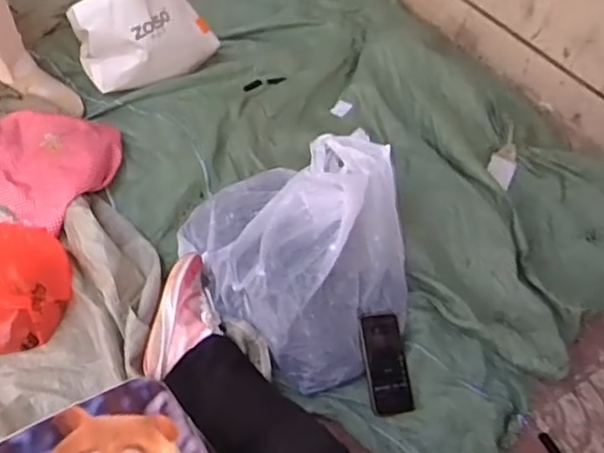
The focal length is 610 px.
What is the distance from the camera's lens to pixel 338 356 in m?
1.054

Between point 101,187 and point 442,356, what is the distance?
74.1cm

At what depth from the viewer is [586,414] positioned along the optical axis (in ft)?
3.863

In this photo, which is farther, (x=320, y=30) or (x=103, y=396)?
(x=320, y=30)

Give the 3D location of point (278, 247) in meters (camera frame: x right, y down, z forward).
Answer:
(-0.044, 0.036, 1.044)

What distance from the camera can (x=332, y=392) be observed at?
1080mm

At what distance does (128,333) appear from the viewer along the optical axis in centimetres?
101.9

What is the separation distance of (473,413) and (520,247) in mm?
407

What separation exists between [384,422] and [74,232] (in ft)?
2.108

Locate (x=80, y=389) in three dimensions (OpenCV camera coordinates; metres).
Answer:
(-0.375, 0.276, 0.996)

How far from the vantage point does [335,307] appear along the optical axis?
1055 millimetres

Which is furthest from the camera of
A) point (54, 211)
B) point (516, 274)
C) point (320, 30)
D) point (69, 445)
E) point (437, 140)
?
point (320, 30)

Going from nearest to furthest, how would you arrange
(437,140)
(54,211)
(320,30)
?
(54,211), (437,140), (320,30)

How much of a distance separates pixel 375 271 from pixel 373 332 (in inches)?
4.22

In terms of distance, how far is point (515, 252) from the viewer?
4.295ft

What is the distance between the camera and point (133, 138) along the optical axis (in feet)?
4.444

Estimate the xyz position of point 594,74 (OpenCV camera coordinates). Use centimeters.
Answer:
(70.3, -37.3, 162.3)

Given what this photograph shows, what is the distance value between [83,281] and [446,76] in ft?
3.292

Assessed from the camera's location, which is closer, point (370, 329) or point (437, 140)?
point (370, 329)

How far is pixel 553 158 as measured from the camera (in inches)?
59.95

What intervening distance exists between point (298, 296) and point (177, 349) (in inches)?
8.52

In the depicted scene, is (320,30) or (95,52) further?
(320,30)

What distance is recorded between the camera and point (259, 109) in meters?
1.464
